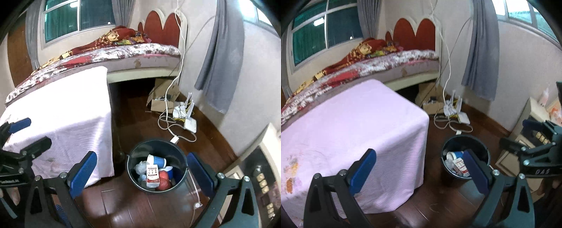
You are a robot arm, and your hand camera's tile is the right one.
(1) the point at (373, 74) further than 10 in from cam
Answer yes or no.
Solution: yes
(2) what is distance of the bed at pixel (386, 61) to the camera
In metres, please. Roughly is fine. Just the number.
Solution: 0.73
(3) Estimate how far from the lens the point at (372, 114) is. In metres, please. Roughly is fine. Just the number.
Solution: 0.34
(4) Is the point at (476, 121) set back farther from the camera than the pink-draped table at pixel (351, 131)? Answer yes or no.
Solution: yes
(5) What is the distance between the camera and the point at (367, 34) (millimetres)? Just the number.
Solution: 1398
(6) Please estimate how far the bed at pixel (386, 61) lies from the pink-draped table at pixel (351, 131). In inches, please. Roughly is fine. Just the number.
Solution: 26
